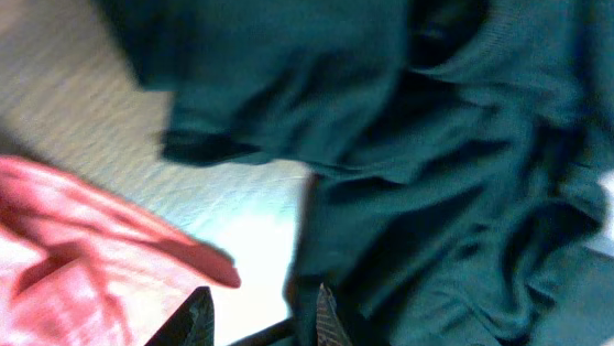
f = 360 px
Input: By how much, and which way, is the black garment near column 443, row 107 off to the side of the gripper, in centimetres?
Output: Right 8.2 cm
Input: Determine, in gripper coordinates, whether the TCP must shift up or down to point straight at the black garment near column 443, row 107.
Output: Up
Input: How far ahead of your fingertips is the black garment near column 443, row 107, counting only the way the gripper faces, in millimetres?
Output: 90 mm
